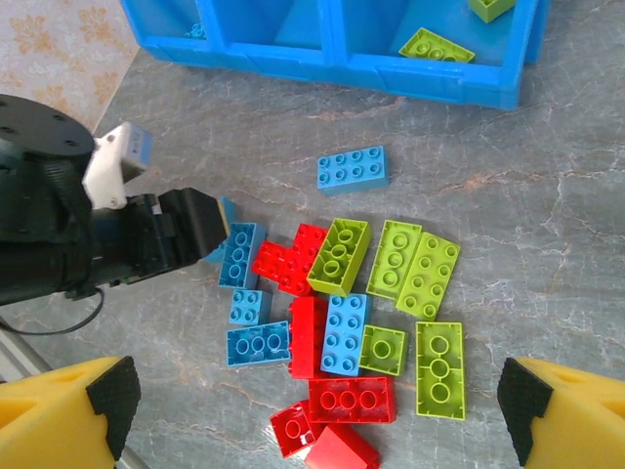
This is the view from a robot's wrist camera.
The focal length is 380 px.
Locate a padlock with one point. Padlock not found
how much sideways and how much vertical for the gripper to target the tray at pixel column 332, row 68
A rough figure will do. Right by 1 cm, up by 5 cm
